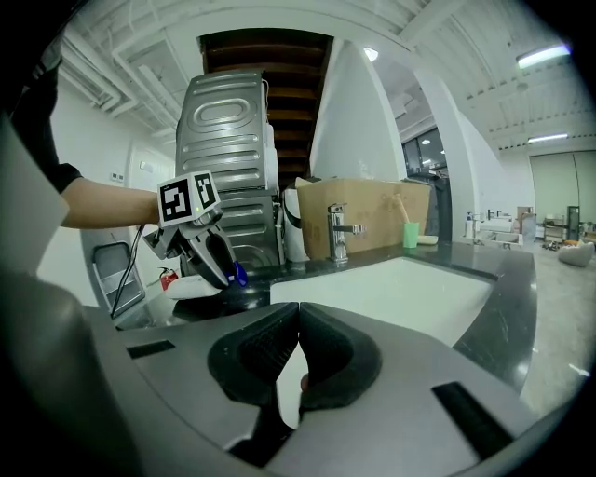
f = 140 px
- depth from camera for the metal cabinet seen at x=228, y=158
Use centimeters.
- 60.5 centimeters
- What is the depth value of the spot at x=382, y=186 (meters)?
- 0.466 meters
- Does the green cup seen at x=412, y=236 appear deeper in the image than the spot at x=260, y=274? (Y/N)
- Y
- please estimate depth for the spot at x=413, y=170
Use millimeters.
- 909 millimeters
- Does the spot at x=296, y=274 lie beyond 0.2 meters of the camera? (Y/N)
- Y
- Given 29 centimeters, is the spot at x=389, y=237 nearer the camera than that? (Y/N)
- N
